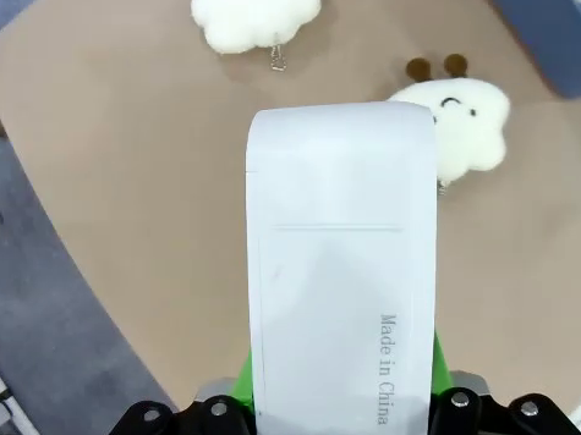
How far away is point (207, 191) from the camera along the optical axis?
0.325m

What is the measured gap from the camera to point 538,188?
338 mm

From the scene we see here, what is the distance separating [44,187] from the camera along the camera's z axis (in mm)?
319

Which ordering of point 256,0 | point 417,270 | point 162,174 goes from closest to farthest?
point 417,270
point 256,0
point 162,174

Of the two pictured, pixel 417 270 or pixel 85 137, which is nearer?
pixel 417 270

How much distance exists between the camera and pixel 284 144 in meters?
0.103

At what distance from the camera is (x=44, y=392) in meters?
1.142

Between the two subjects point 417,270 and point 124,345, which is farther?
point 124,345

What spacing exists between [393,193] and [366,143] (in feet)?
0.042

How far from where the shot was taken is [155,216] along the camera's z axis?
322mm

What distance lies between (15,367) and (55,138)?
1.185m

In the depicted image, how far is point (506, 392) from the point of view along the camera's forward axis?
0.335 metres

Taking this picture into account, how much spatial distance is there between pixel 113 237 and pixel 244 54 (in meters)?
0.172

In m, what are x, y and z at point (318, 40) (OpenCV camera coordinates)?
(0.020, -0.139, 0.331)

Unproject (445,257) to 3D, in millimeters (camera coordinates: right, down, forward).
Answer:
(121, 31, 332)

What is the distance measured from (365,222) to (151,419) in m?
0.072

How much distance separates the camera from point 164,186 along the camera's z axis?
12.72 inches
